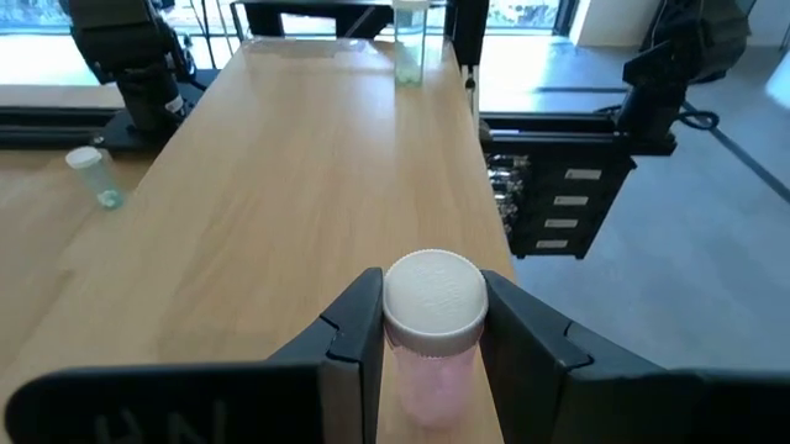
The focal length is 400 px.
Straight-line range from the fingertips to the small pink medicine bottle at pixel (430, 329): 19 millimeters.
